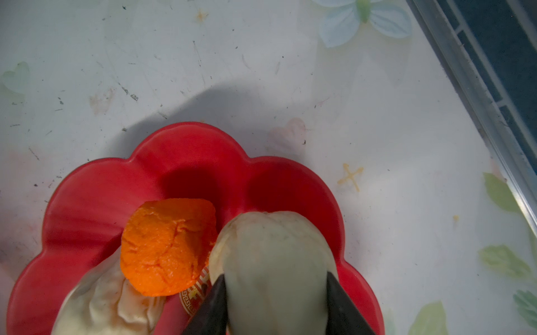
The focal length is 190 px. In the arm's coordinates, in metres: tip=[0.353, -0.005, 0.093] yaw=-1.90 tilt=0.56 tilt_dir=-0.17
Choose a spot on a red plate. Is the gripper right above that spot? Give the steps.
Red plate: at (189, 161)
Spot straight below the gripper: (271, 283)
Error right in the picture ≈ -0.068 m
Error up in the picture ≈ 0.066 m
Picture right, in the arm's axes = (cos(yaw), sin(yaw)) = (cos(-1.90), sin(-1.90)) = (-0.323, -0.946)
Picture up, in the arm's axes = (-sin(yaw), cos(yaw)) = (0.946, -0.323)
Move = error right × picture right + error up × picture up = -0.068 × (-0.323, -0.946) + 0.066 × (0.946, -0.323) = (0.084, 0.043) m
Target = tip + move = (0.353, -0.005) + (0.084, 0.043) = (0.437, 0.038) m
Length of the move = √(0.084² + 0.043²) = 0.094 m
Lined up (within 0.02 m)? 0.094 ≥ 0.02, so no
